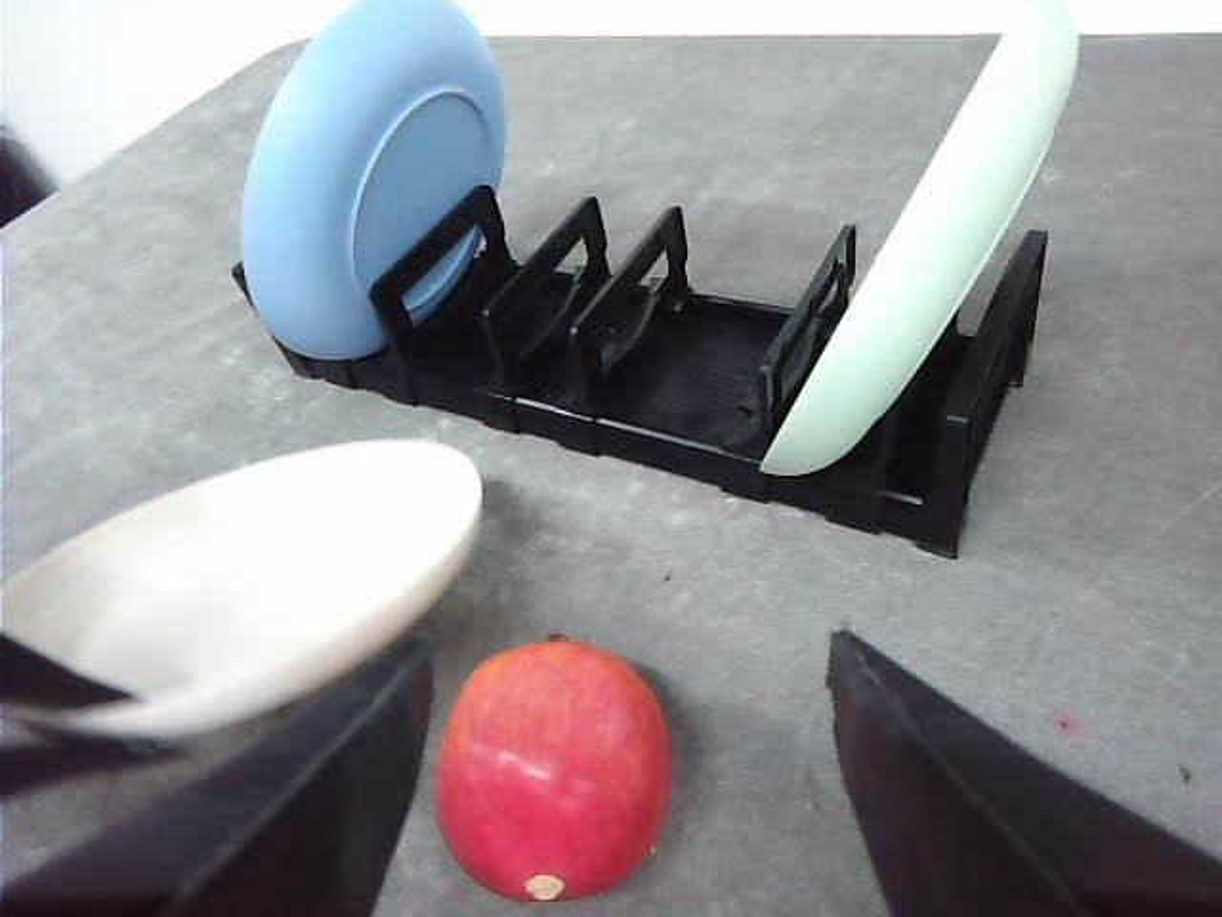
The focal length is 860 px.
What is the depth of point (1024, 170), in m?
0.25
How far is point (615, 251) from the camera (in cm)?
55.6
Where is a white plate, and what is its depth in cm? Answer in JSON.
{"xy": [230, 572], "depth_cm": 38.4}
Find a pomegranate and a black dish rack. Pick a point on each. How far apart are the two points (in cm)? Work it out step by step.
Pomegranate: pixel (556, 768), depth ≈ 25.3 cm
Black dish rack: pixel (669, 363), depth ≈ 45.9 cm
Difference in the image plane ≈ 14.7 cm
Depth difference = 45.9 - 25.3 = 20.6 cm
Total distance = sqrt(difference in the image plane^2 + depth difference^2) = sqrt(14.7^2 + 20.6^2) = 25.3 cm
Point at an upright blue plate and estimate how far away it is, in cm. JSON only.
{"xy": [375, 170], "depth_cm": 40.3}
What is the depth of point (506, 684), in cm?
27.4
